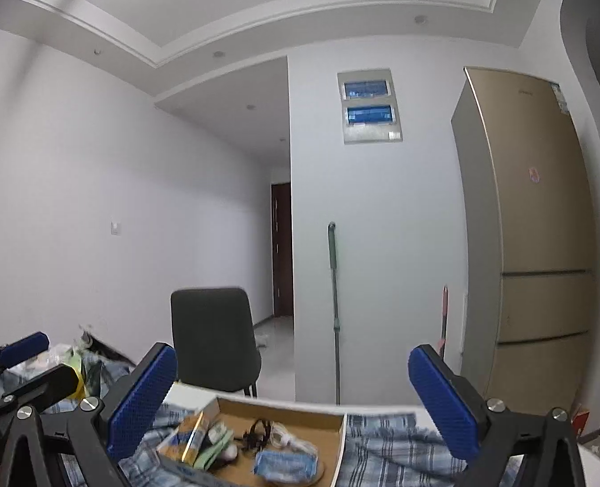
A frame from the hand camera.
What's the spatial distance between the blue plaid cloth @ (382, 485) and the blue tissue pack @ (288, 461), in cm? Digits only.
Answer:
13.6
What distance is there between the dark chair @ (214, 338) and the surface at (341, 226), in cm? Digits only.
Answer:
85.6
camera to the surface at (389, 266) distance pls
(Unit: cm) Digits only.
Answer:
136.6
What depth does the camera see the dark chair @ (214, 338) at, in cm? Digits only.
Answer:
112.1
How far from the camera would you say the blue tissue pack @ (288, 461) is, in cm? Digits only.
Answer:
25.8
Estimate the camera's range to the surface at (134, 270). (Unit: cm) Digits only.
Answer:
183.7
